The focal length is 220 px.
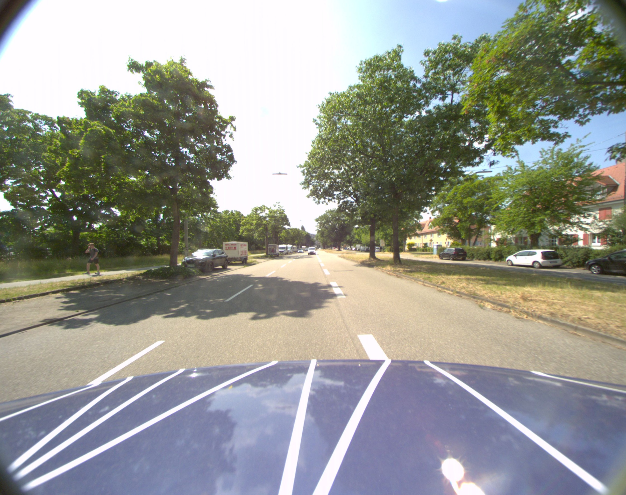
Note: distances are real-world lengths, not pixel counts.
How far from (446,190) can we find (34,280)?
46.9m

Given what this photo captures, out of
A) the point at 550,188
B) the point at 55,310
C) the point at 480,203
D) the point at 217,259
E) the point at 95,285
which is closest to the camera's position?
the point at 55,310

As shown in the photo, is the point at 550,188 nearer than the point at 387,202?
No

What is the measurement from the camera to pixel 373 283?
32.4 ft

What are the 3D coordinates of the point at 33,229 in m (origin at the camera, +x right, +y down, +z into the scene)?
(-31.16, -2.25, 24.41)

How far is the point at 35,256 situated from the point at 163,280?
20156 mm

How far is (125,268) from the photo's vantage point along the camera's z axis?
17.2 m

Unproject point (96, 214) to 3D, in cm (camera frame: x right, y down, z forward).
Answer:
(-1955, -313, 1969)

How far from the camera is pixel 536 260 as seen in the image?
1751 centimetres

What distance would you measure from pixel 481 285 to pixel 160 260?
84.4 feet

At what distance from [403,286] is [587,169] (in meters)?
24.3

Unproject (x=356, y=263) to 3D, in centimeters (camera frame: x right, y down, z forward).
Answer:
(407, 135, 2135)

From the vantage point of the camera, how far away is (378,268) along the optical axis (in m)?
15.0

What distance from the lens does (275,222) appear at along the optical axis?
1606 inches

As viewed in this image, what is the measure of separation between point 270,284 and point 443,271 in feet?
31.5

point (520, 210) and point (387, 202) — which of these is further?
point (520, 210)

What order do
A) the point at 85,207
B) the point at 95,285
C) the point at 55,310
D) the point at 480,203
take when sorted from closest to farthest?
the point at 55,310 < the point at 95,285 < the point at 85,207 < the point at 480,203

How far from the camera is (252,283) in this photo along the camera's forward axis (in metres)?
11.2

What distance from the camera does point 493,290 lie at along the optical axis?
7096 millimetres

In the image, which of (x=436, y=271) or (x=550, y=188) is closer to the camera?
(x=436, y=271)

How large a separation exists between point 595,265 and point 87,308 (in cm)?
2532

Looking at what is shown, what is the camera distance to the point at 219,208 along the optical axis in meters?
46.0

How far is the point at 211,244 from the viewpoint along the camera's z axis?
5039 centimetres
